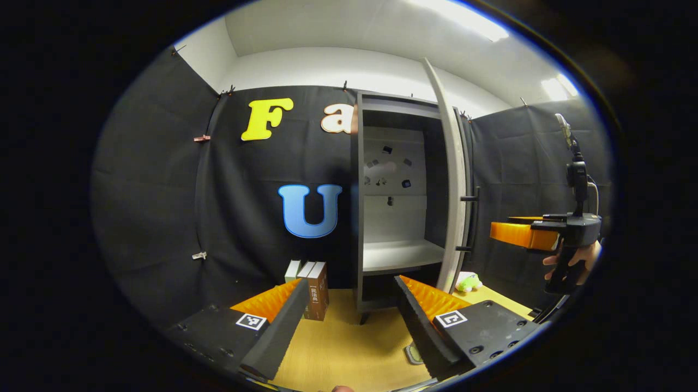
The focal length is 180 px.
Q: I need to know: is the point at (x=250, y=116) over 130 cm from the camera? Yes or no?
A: no
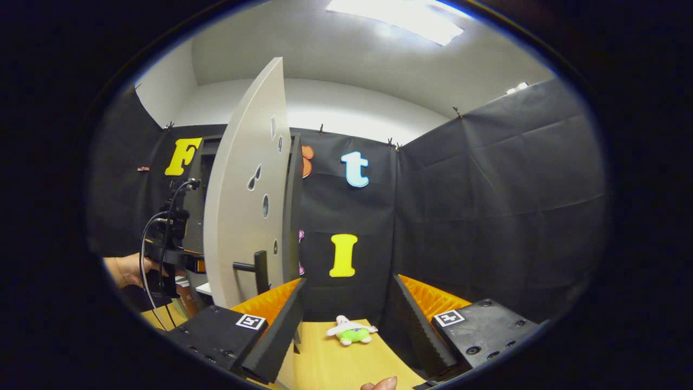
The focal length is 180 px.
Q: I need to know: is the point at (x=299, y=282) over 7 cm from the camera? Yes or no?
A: yes
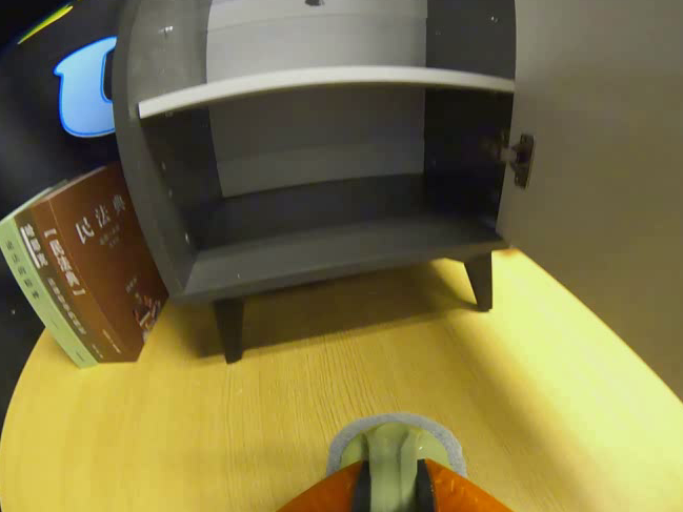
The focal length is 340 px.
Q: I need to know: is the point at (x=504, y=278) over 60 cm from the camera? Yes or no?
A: no
